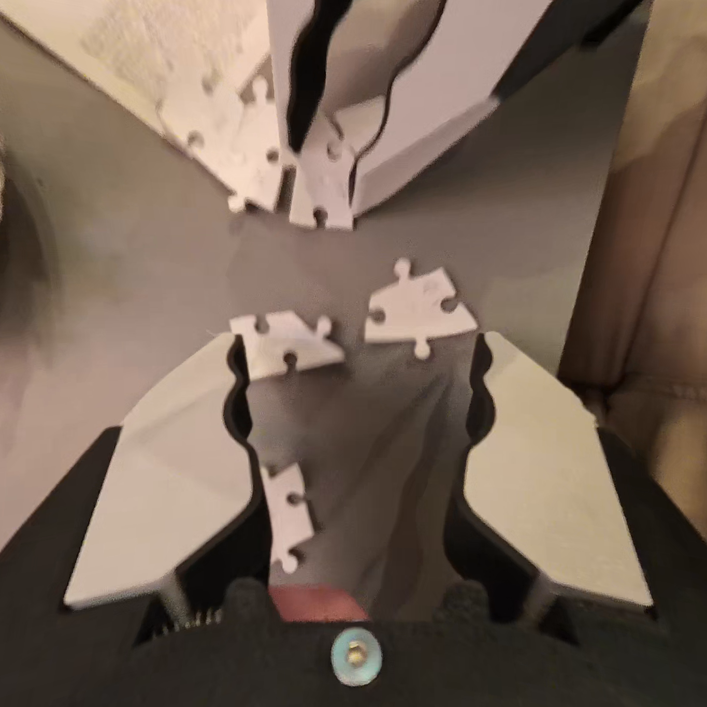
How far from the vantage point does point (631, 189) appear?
7.25 inches

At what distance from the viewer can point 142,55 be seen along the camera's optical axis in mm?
157

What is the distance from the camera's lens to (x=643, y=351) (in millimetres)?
193

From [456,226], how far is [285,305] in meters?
0.07

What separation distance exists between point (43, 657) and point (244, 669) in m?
0.03

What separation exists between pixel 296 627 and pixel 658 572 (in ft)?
0.17

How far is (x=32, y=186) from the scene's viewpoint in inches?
6.22

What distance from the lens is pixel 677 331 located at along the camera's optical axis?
6.96 inches

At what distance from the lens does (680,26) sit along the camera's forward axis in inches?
7.36

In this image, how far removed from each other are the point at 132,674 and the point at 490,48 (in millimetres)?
124

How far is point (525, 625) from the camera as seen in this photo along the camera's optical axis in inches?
2.49

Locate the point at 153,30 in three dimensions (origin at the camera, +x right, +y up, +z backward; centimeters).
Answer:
(-7.3, 11.7, -15.7)

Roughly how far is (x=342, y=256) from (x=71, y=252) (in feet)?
0.33

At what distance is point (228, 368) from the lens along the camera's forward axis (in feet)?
0.35

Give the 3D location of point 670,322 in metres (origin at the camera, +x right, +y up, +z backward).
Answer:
(0.137, 0.013, -0.179)

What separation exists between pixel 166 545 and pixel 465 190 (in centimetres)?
14.5

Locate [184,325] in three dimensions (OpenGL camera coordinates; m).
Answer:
(-0.063, 0.010, -0.157)

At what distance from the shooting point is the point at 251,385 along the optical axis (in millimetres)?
156
